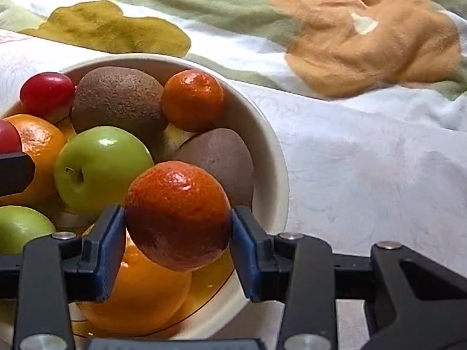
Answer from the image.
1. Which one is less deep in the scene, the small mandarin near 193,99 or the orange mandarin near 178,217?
I'd say the orange mandarin.
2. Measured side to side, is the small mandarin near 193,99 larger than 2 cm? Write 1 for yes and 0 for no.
1
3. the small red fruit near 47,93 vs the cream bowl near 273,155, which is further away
That would be the small red fruit.
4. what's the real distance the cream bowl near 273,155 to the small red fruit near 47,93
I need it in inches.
About 5.6 in apart.
